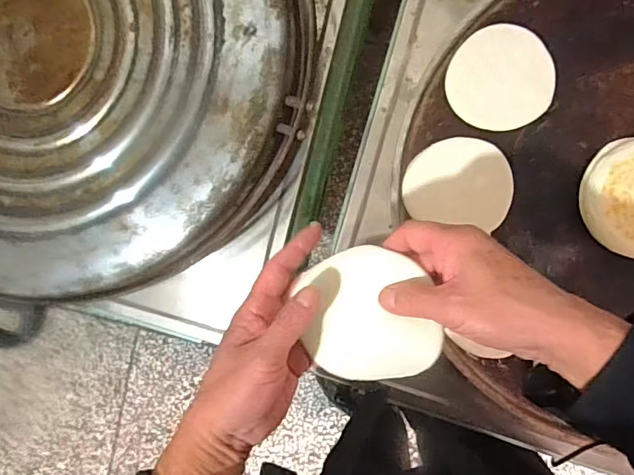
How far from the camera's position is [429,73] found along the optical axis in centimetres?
51.2

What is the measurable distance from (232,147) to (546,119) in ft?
1.148

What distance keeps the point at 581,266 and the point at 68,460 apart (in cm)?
160.5

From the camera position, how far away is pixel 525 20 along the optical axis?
503mm

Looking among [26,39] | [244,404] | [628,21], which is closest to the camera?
[244,404]

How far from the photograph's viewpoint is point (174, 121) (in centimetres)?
51.8

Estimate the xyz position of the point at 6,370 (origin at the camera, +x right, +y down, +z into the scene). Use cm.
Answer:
(-98.8, 42.4, 154.3)

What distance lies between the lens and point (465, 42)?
51.5cm

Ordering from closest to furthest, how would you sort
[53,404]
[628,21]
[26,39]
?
1. [628,21]
2. [26,39]
3. [53,404]

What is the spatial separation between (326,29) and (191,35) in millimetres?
170

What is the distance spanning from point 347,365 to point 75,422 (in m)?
1.447

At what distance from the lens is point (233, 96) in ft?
1.652

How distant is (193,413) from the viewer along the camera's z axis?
1.078 ft

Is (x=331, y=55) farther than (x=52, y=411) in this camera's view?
No

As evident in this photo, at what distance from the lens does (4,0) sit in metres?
0.549

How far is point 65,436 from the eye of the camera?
1497 mm

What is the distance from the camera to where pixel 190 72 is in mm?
513

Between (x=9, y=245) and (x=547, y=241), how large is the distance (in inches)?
24.63

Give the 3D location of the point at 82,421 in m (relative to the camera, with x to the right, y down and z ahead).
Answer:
(-0.728, 0.575, 1.492)

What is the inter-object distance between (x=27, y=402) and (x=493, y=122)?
164.1 cm

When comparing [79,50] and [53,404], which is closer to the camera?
[79,50]

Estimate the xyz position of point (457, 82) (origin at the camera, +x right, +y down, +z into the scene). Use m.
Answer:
(0.160, -0.177, 0.523)
